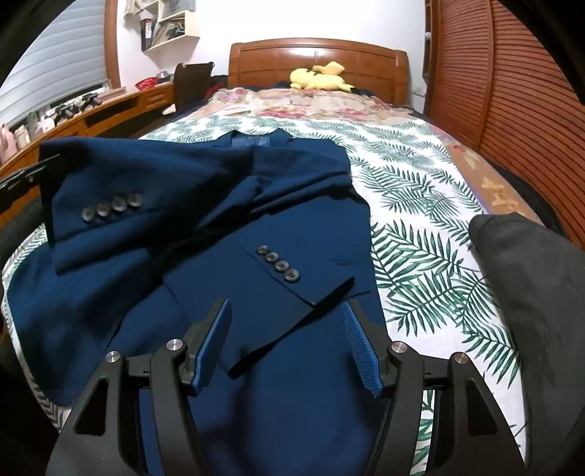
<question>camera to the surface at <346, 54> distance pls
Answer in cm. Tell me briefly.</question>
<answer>The depth of the surface at <346, 54> is 122.5 cm.</answer>
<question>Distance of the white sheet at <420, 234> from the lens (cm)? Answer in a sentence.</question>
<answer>The image puts the white sheet at <420, 234> at a depth of 27.0 cm.</answer>
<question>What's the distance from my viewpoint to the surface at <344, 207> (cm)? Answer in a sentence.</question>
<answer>The z-distance from the camera to the surface at <344, 207> is 29.3 cm.</answer>
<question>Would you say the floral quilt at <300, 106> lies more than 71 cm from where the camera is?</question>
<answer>yes</answer>
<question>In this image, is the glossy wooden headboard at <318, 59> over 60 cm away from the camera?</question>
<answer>yes</answer>
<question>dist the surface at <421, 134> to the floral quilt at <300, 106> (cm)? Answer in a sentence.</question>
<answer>The surface at <421, 134> and the floral quilt at <300, 106> are 75.9 cm apart.</answer>
